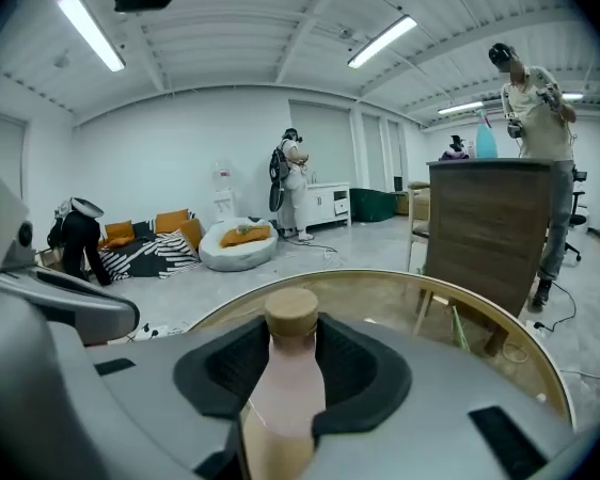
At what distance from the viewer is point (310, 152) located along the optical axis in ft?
9.26

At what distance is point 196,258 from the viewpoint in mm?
1781

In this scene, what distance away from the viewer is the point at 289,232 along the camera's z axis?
2515 mm

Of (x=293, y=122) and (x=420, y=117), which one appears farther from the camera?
(x=420, y=117)

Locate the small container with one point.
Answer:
[282,393]

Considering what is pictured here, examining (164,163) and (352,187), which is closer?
(164,163)

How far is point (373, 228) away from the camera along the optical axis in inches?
98.04

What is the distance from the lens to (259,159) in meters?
2.42

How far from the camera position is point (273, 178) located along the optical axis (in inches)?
84.98

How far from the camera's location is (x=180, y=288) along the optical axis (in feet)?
4.11

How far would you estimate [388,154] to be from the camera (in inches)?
136.56

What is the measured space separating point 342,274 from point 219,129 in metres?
2.82

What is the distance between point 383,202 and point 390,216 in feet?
1.47

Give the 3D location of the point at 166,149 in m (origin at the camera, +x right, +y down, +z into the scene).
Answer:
(-2.054, -1.376, 1.804)

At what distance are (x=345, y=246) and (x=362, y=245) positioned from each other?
20.3 centimetres

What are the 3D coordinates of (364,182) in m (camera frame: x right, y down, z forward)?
(1.434, -1.253, 3.303)

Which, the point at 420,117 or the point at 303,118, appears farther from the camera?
the point at 420,117

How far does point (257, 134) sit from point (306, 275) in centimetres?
272.7
